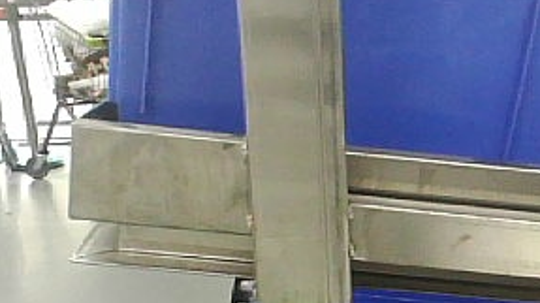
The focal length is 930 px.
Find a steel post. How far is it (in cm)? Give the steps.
Location: (288, 136)
Endpoints: (248, 133), (344, 128)
Span in the image = sqrt((344 - 248)**2 + (133 - 128)**2) = 96 px
Real span ~ 5.9 cm
Depth = focal length * real span / span in the image = 930 * 5.9 / 96 = 57.2 cm
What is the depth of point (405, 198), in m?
0.645
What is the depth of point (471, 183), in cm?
63.8
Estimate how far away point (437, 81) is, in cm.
70.9
